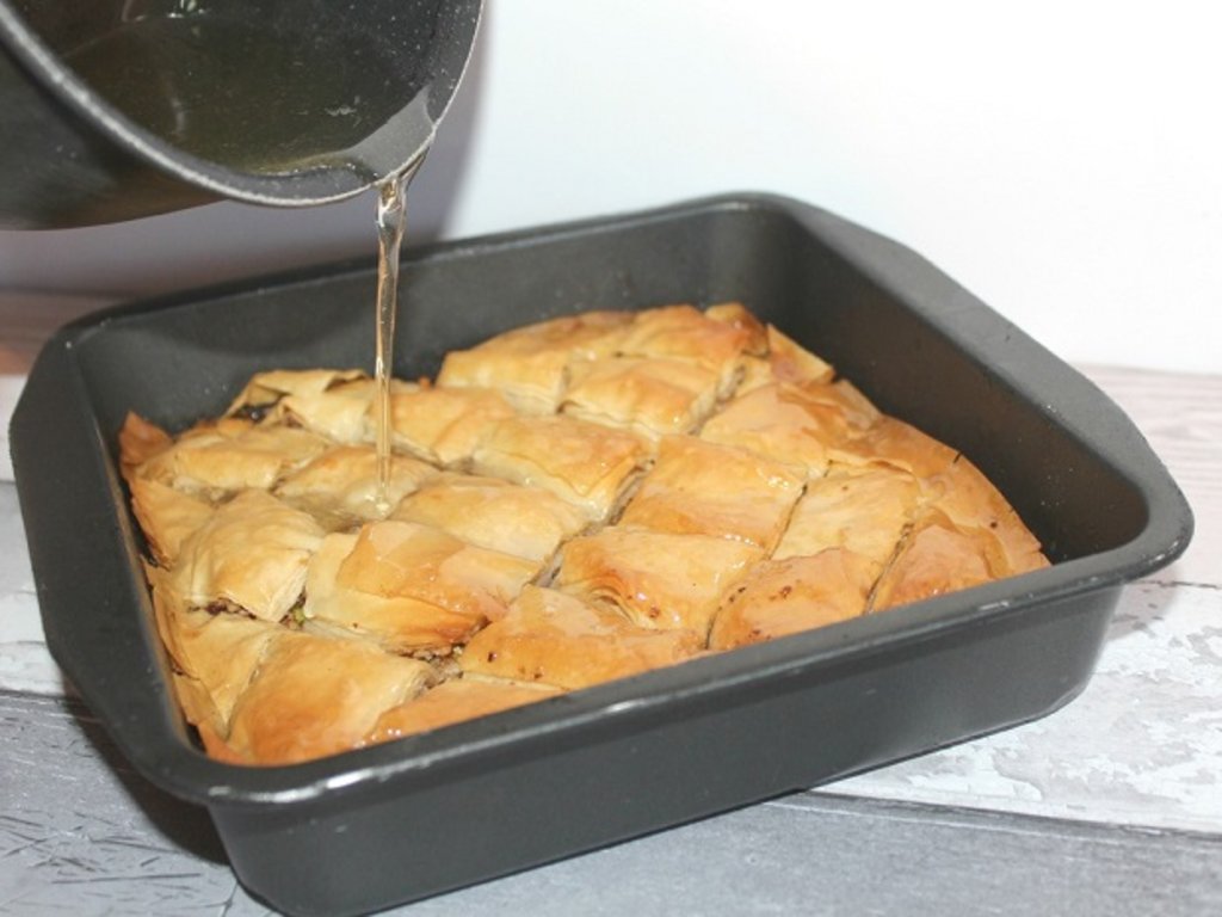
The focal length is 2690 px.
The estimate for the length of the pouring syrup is 3in.
